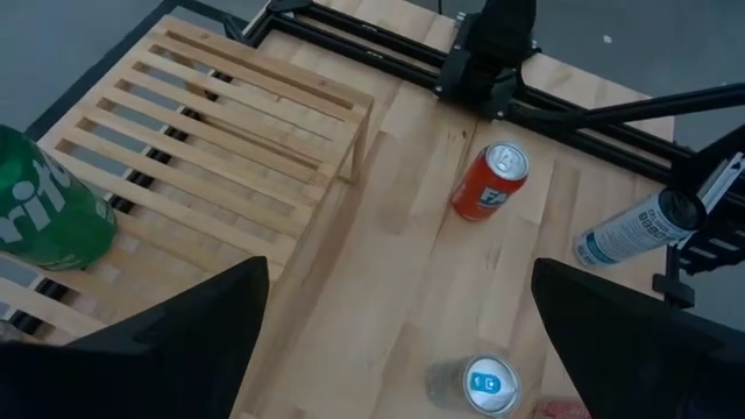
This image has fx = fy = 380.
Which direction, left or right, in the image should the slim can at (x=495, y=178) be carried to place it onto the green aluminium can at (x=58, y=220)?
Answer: left
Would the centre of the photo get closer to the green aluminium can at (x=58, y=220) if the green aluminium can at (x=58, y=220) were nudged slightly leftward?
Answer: no
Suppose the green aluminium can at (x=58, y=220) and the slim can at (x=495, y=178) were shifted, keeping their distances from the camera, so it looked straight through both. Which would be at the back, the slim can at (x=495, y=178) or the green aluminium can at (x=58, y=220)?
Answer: the slim can
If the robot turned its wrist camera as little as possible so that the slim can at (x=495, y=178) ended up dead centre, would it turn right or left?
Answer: right
